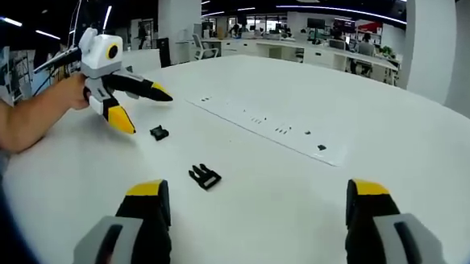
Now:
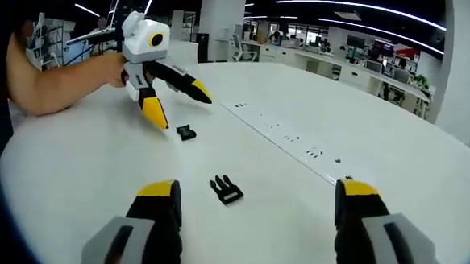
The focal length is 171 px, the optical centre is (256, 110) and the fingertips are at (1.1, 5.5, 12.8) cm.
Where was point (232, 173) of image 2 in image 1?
[206, 161]
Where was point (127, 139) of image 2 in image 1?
[100, 153]
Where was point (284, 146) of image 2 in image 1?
[253, 128]
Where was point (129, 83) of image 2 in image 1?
[92, 97]
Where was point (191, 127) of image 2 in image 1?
[163, 127]
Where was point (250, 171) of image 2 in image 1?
[225, 157]
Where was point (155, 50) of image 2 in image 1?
[111, 62]
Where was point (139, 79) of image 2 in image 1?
[100, 92]
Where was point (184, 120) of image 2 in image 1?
[155, 122]
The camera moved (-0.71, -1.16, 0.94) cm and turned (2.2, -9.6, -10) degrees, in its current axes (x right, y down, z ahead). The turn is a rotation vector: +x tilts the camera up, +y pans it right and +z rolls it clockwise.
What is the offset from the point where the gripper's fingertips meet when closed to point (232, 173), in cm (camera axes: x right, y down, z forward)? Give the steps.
Same point in image 1: (206, 161)
Lens distortion: too large to triangulate
Estimated depth: about 16.6 cm
Right of the camera: about -2.5 cm
Down from the camera: about 6.6 cm
Offset = (right, down, depth) - fingertips = (-2.5, 6.6, 16.6) - (1.1, 5.5, 12.8) = (-3.6, 1.1, 3.8) cm
Between the fingers? no
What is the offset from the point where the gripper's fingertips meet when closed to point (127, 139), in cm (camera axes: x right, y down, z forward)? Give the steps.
Same point in image 1: (100, 153)
Lens distortion: too large to triangulate
Estimated depth: about 18.1 cm
Right of the camera: about -17.5 cm
Down from the camera: about 4.0 cm
Offset = (right, down, depth) - fingertips = (-17.5, 4.0, 18.1) - (1.1, 5.5, 12.8) = (-18.6, -1.5, 5.3) cm
Between the fingers? no
